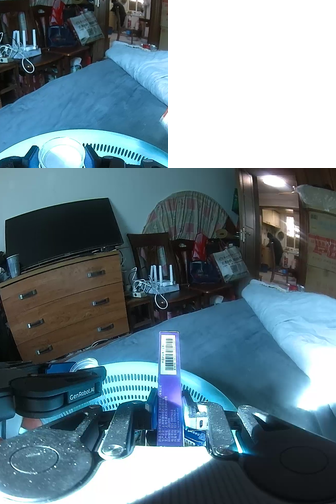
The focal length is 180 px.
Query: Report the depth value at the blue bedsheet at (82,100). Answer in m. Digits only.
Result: 0.68
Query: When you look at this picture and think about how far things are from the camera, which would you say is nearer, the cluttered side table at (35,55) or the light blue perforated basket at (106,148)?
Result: light blue perforated basket
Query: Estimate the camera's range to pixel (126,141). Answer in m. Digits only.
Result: 0.33
